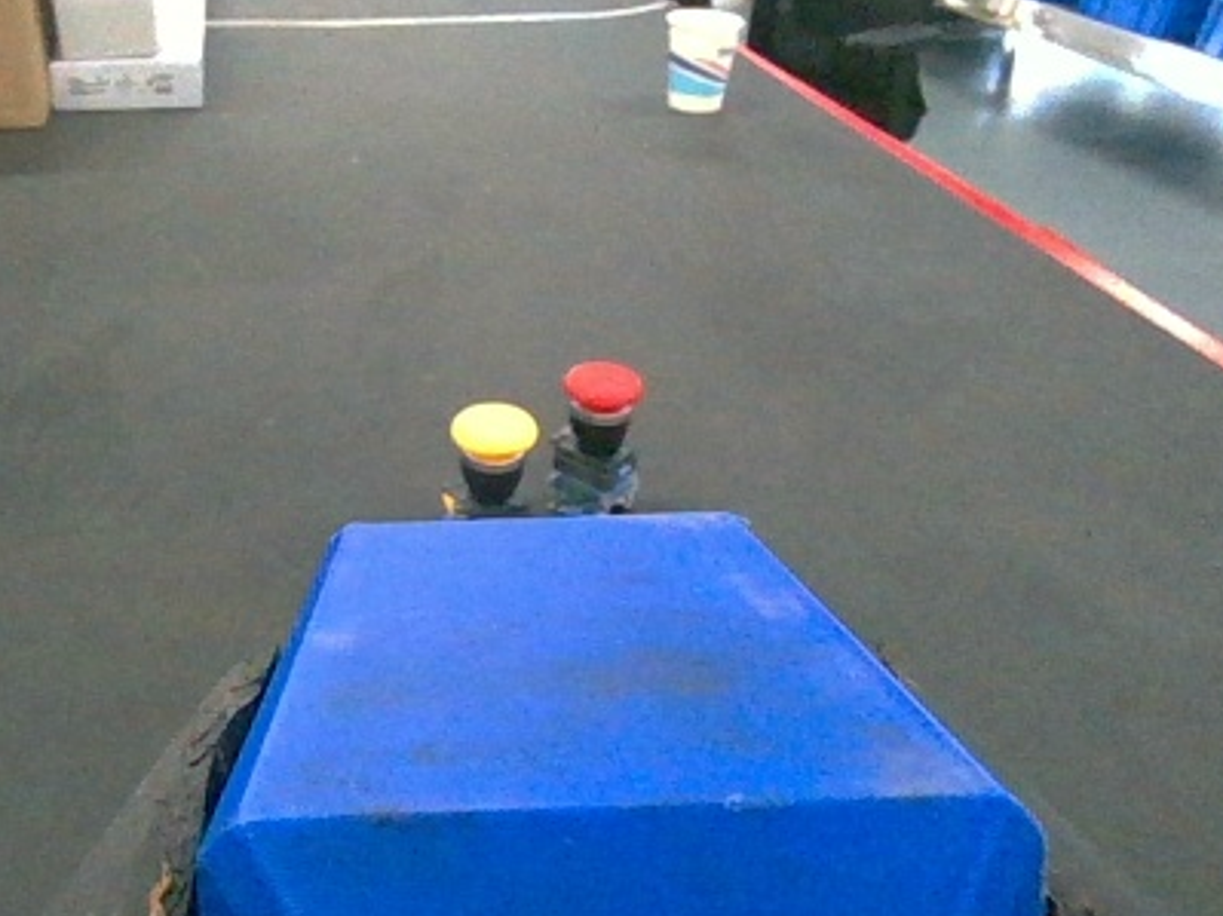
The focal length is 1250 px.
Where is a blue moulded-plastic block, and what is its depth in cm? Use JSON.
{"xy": [614, 859], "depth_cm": 6.5}
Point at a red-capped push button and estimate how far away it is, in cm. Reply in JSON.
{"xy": [602, 424], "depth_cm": 59.9}
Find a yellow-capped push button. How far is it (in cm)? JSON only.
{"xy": [498, 454], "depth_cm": 55.5}
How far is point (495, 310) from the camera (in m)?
0.85
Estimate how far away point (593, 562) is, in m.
0.10
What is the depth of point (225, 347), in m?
0.79
